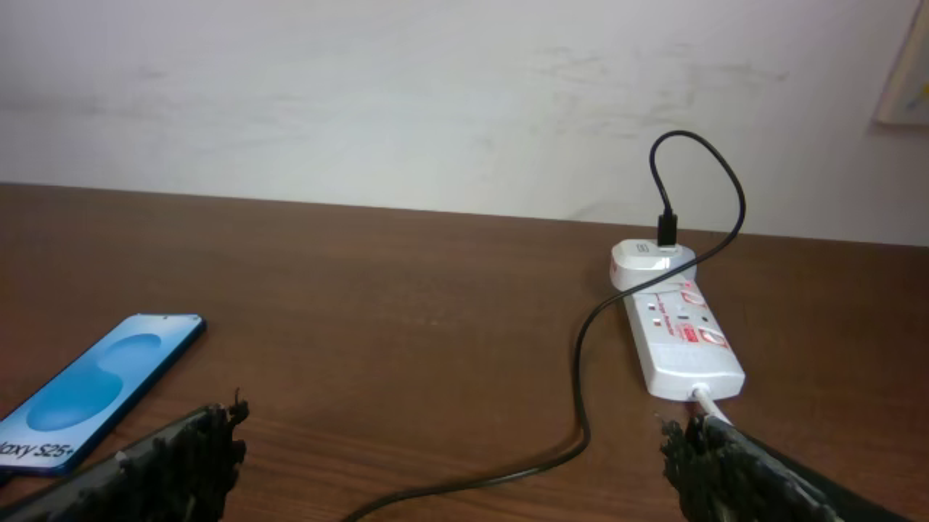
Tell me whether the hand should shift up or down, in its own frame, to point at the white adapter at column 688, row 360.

down

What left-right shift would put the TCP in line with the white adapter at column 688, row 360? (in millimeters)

164mm to the right

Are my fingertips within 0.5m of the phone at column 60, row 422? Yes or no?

yes

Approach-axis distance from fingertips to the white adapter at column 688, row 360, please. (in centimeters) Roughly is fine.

around 21cm

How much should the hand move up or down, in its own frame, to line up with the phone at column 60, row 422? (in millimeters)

160mm down

